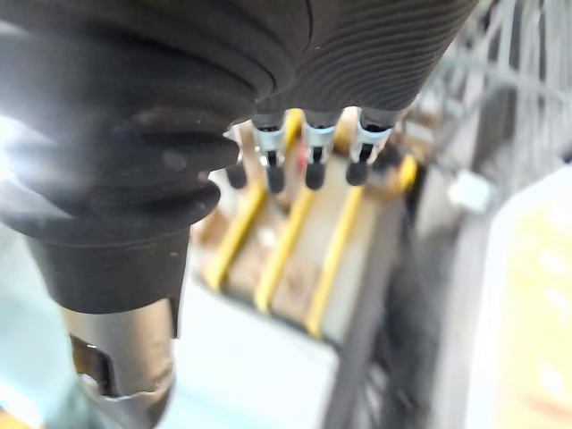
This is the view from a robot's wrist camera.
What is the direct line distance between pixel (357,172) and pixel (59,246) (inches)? 6.9 inches
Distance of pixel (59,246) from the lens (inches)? 2.4 inches
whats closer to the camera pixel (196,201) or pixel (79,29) Pixel (79,29)
